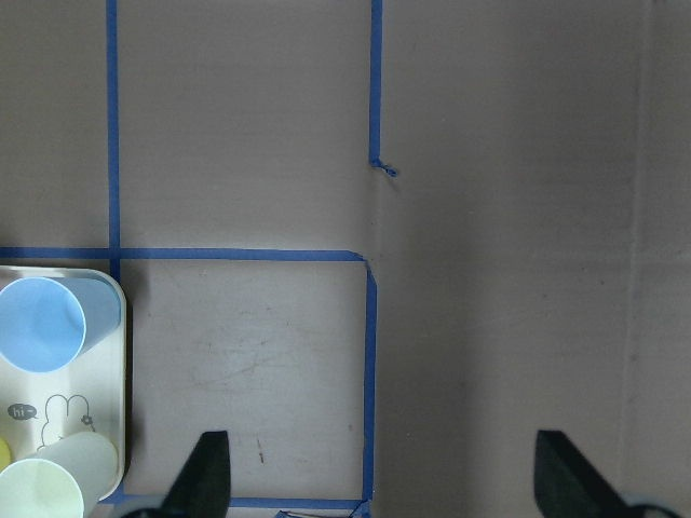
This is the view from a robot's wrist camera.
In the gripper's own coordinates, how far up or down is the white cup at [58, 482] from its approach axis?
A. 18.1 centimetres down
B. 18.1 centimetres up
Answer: A
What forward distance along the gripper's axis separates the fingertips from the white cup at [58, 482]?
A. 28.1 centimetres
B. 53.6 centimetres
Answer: A
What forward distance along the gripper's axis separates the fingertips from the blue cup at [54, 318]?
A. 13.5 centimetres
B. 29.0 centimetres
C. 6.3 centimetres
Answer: B
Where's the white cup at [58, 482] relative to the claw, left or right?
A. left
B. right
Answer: A
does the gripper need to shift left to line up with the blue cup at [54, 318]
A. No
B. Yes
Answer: B
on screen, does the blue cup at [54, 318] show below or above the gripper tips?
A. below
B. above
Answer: B
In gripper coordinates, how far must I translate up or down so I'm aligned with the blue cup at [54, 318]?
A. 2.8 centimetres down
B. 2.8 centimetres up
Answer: A
